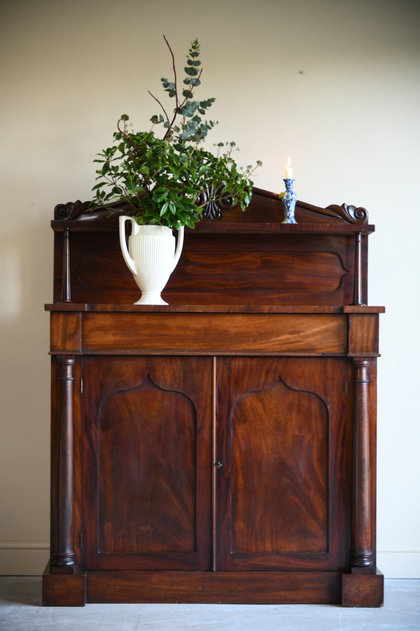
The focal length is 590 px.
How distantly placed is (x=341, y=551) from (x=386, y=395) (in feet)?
2.51

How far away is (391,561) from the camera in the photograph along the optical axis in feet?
8.50

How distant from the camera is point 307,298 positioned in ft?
8.34

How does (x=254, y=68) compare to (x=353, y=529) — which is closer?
(x=353, y=529)

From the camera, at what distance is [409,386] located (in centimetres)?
263

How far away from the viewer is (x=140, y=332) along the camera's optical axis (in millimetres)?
2115

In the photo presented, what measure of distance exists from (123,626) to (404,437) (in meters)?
1.41

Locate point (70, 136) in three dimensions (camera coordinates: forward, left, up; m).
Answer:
(2.63, 0.62, 0.79)

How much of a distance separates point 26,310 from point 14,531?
3.16 ft

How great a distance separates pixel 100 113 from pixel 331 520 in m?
1.93

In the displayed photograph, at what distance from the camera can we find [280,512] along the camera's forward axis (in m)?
2.13

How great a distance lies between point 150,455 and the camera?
7.01 ft

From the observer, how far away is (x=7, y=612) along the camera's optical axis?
6.98 ft

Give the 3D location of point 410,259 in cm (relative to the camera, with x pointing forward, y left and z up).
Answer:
(264, -89, 25)

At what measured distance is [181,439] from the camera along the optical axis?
2146 millimetres

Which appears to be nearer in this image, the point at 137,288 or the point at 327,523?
the point at 327,523

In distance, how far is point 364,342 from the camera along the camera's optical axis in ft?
6.95

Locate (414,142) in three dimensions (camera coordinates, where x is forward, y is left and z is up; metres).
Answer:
(2.64, -0.91, 0.77)

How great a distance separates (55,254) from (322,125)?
1303 mm

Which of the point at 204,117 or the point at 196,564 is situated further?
the point at 204,117

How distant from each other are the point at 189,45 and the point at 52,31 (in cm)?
61
